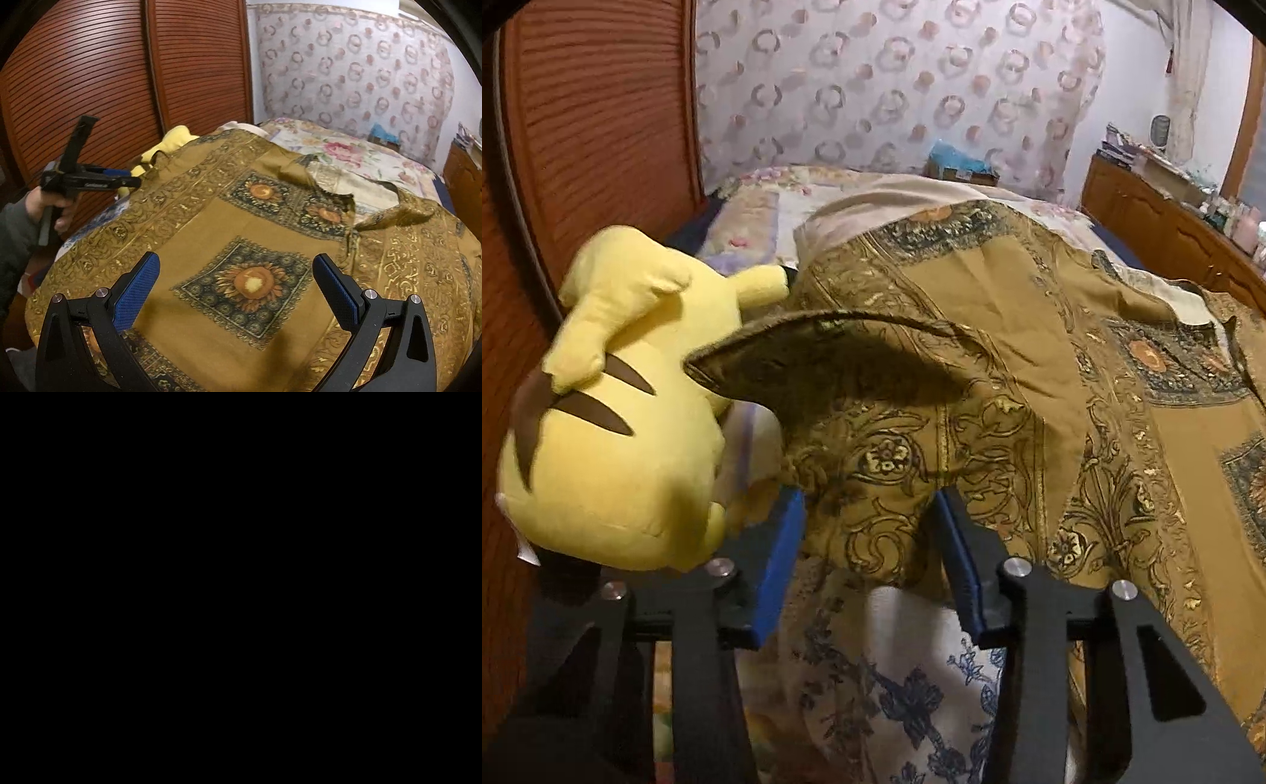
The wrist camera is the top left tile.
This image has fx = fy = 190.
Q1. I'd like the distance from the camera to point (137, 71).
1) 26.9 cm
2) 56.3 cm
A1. 2

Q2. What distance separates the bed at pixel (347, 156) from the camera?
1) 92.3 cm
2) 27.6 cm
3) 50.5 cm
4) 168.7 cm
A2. 1

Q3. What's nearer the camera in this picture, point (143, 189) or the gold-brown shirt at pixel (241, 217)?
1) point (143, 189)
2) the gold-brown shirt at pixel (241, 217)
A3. 2

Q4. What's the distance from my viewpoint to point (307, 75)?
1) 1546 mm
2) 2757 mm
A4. 1

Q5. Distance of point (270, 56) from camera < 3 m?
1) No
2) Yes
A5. 2

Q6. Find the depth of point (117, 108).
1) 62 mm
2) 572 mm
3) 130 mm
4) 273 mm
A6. 2

